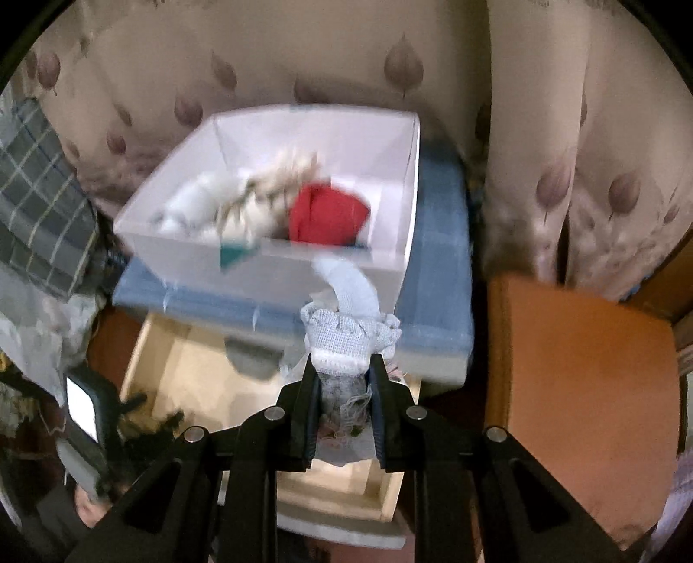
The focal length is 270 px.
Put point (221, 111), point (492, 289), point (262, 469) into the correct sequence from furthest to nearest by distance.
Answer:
1. point (221, 111)
2. point (492, 289)
3. point (262, 469)

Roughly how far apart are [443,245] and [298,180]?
0.599 feet

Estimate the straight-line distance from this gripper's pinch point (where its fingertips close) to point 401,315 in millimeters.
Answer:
143

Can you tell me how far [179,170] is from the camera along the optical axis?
27.0 cm

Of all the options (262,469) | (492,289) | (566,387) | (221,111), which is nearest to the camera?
(262,469)

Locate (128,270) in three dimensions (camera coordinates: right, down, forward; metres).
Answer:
(-0.326, -0.032, 0.302)

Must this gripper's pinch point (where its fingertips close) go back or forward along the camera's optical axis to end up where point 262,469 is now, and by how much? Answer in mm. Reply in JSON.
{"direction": "back", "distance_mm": 77}

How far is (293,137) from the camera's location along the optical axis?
0.322 m

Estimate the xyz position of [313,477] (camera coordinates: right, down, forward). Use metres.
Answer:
(-0.045, 0.253, 0.298)

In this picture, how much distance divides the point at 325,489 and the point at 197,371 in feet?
0.877

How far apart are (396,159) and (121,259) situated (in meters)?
0.959

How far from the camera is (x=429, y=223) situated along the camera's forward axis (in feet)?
1.045

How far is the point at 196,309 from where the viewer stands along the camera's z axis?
0.872 ft

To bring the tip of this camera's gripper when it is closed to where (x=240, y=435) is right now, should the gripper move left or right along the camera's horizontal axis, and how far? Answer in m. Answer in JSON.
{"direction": "left", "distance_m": 0.031}

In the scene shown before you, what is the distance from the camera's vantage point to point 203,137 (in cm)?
29.3

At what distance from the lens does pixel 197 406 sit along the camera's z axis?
1.130 feet

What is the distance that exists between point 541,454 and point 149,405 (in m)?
0.539

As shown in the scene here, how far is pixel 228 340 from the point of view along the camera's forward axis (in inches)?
14.10

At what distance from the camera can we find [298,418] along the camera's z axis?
0.249 ft

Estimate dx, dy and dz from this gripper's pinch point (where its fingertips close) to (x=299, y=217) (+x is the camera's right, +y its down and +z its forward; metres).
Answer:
(-0.040, -0.099, 0.086)

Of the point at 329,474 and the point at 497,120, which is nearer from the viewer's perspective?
the point at 497,120

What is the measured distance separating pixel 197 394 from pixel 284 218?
307 millimetres

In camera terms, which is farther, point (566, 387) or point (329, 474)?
point (329, 474)

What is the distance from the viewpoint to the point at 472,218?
1.457 ft

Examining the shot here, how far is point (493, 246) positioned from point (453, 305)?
7.87 inches

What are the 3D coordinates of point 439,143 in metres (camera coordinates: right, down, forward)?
(0.156, -0.247, 0.375)

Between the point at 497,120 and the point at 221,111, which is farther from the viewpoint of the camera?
the point at 221,111
